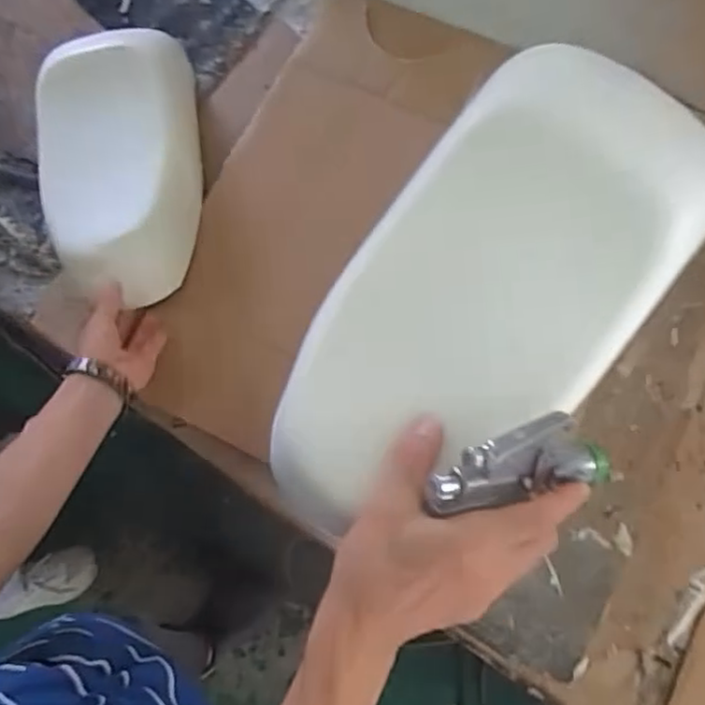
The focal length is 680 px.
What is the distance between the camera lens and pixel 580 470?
41.7 cm

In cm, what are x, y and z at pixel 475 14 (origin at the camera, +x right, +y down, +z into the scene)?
(17.2, -47.3, 94.6)

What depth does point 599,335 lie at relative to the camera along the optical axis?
0.426 metres

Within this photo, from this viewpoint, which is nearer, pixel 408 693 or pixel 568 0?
pixel 568 0

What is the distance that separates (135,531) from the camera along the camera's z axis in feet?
4.885

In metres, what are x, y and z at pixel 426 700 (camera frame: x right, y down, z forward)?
(0.151, 0.710, 1.376)

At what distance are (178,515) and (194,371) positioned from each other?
0.780 metres

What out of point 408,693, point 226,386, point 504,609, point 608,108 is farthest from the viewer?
point 408,693

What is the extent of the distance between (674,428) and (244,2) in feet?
2.652

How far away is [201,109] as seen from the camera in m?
0.941

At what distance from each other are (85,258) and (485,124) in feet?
1.701

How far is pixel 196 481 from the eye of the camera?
152.9 cm

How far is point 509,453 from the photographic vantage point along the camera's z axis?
0.382 meters

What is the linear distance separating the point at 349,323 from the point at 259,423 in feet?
1.434

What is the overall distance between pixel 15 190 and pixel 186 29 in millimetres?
324

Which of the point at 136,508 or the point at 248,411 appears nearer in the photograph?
the point at 248,411

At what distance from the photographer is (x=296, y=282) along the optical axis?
2.637ft

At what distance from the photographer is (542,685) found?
2.383 ft

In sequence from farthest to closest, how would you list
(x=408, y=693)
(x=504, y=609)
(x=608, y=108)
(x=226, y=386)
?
(x=408, y=693) > (x=226, y=386) > (x=504, y=609) > (x=608, y=108)

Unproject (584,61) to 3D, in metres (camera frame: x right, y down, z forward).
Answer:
(0.152, -0.190, 0.441)

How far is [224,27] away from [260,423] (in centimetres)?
55.2

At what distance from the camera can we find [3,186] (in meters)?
0.905
